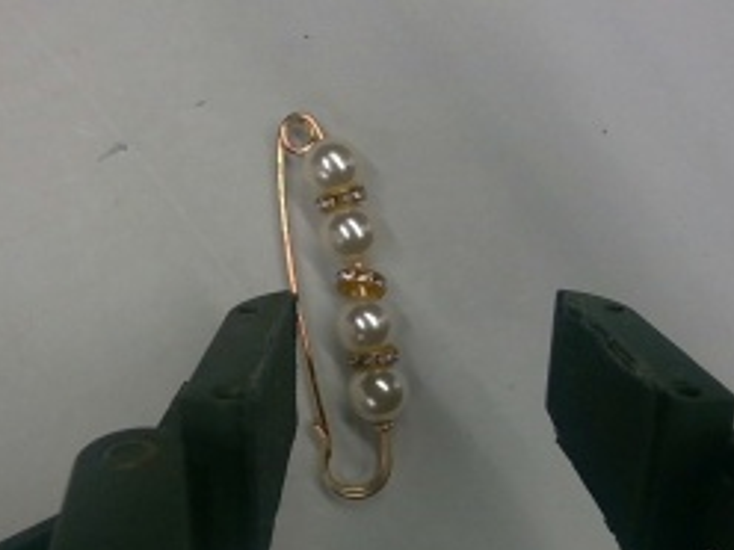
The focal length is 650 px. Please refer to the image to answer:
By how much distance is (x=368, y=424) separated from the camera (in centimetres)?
12.9

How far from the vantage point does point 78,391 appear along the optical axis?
122 mm

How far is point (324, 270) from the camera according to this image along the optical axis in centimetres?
12.9

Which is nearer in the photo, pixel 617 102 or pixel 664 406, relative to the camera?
pixel 664 406

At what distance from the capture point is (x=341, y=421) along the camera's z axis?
0.422ft

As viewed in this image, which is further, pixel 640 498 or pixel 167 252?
pixel 167 252

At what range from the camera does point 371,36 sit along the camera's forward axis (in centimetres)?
13.1

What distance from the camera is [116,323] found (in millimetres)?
123

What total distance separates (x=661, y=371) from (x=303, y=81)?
0.09m

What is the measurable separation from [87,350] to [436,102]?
0.278ft

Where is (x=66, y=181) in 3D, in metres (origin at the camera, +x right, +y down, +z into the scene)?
(-0.057, -0.018, 0.123)

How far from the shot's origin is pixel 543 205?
0.445 feet

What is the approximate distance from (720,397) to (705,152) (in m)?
0.09

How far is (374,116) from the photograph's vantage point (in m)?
0.13

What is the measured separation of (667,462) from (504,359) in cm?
6.4

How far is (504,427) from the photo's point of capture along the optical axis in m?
0.13

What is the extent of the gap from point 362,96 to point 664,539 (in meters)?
0.10

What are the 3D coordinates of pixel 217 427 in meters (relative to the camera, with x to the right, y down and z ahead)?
(-0.016, 0.016, 0.069)

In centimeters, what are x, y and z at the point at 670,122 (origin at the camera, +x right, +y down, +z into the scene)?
(6.5, -3.3, 14.0)

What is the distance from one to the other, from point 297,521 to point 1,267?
0.247 feet

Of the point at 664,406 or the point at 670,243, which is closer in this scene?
the point at 664,406
